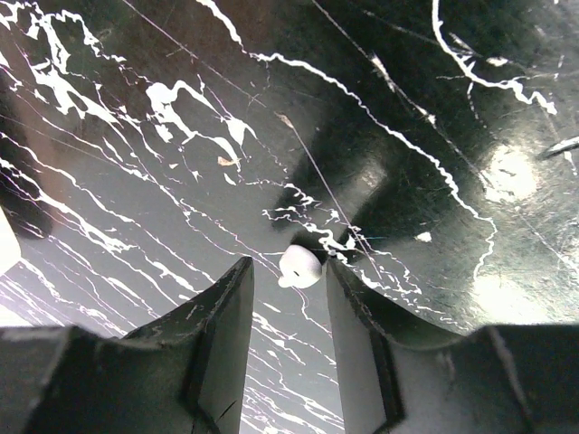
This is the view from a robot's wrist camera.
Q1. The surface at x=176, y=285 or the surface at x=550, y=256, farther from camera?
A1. It's the surface at x=176, y=285.

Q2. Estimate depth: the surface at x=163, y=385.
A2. 5.2 cm or so.

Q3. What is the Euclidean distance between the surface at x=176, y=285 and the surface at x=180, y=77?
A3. Approximately 14.5 cm.

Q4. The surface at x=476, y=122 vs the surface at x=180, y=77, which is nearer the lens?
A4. The surface at x=476, y=122 is closest.

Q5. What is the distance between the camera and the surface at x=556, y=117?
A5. About 8.2 cm.

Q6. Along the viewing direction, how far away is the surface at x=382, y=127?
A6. Depth: 10.1 cm.

